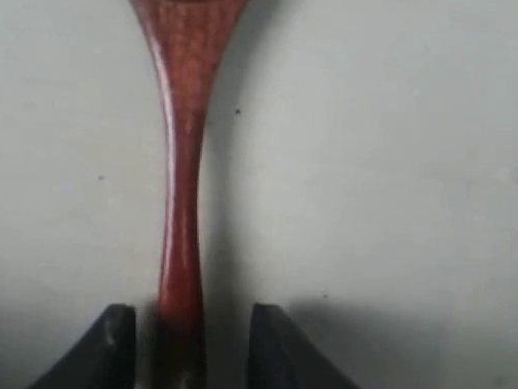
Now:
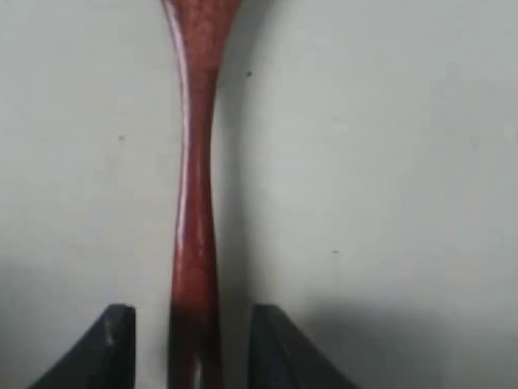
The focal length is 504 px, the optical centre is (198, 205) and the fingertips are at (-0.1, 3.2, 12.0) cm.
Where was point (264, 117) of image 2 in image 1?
[253, 153]
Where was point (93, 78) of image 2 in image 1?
[72, 115]
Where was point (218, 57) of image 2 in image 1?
[206, 98]
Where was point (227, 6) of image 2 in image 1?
[215, 44]
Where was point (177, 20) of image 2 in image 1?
[163, 57]
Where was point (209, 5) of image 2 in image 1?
[197, 42]
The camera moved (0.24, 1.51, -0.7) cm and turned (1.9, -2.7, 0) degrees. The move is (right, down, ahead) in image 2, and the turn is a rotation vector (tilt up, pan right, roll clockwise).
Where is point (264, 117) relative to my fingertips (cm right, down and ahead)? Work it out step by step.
Match in image 1: (253, 153)
Lens distortion: small
With the camera's turn undone = (253, 153) rotated by (-1.9, 2.7, 0) degrees = (277, 170)
Parallax in y = 170 - 117 = 53 px
Pixels from centre = 170 - 205 = -35 px
Depth = (focal length × move down - pixels from centre × move ahead) / parallax = (504 × 1.51 - (-35) × (-0.7)) / 53 = (761.04 - 24.5) / 53 = 736.54 / 53 = 13.9 cm
Right of the camera = (x - centre x) × depth / focal length = (264 - 198) × 13.9 / 504 = 1.8 cm
Down from the camera = (y - centre y) × depth / focal length = (117 - 205) × 13.9 / 504 = -2.4 cm
Offset = (right, down, depth) - fingertips = (1.8, -2.4, 13.9) - (-0.1, 3.2, 12.0) = (1.9, -5.6, 1.9) cm
Between the fingers? no
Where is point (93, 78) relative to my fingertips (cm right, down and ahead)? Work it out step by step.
Match in image 1: (72, 115)
Lens distortion: small
With the camera's turn undone = (72, 115) rotated by (-1.9, 2.7, 0) degrees = (98, 133)
Parallax in y = 133 - 78 = 55 px
Pixels from centre = 133 - 205 = -72 px
Depth = (focal length × move down - pixels from centre × move ahead) / parallax = (504 × 1.51 - (-72) × (-0.7)) / 55 = (761.04 - 50.4) / 55 = 710.64 / 55 = 12.9 cm
Right of the camera = (x - centre x) × depth / focal length = (93 - 198) × 12.9 / 504 = -2.7 cm
Down from the camera = (y - centre y) × depth / focal length = (78 - 205) × 12.9 / 504 = -3.3 cm
Offset = (right, down, depth) - fingertips = (-2.7, -3.3, 12.9) - (-0.1, 3.2, 12.0) = (-2.6, -6.5, 0.9) cm
Between the fingers? no
